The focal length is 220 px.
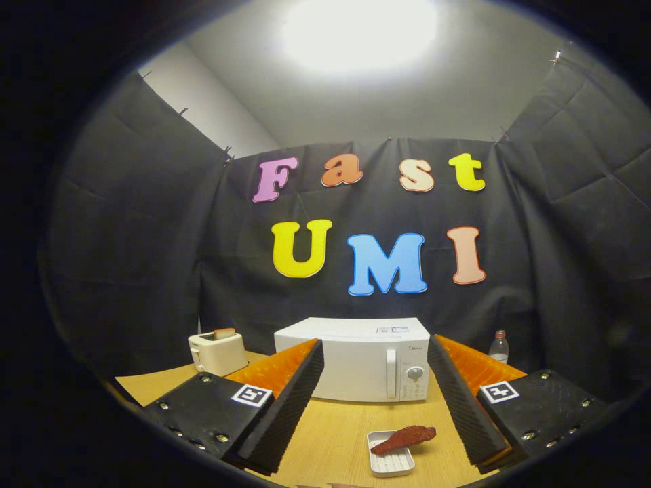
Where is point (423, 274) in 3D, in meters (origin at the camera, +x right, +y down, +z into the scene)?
(0.404, 0.145, 0.852)

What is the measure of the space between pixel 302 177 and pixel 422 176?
643 millimetres

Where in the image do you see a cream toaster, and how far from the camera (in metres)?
(216, 352), 0.583 metres

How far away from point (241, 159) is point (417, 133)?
2.068 meters

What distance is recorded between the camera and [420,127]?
2.119 meters

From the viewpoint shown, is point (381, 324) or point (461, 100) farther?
point (461, 100)

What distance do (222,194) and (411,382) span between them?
1.401 meters

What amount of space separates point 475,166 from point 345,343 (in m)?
1.168

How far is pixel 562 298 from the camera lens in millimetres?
410

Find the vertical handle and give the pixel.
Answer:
[390, 374]

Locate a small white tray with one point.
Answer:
[390, 461]

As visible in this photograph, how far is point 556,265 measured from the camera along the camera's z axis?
47.6 centimetres

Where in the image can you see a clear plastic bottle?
[498,347]

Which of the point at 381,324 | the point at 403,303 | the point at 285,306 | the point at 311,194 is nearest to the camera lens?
the point at 381,324

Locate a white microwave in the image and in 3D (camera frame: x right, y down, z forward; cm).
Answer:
(359, 362), at (6.3, 31.5, 44.3)

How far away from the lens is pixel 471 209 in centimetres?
87.4

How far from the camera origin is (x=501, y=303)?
67.4 centimetres

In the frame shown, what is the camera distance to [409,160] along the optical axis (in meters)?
1.050

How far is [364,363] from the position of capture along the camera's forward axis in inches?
17.27

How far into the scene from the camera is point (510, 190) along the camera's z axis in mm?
792

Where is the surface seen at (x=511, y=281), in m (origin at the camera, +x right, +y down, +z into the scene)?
(0.769, 0.180, 0.680)

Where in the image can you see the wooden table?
[335, 434]

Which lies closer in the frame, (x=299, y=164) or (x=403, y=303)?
(x=403, y=303)
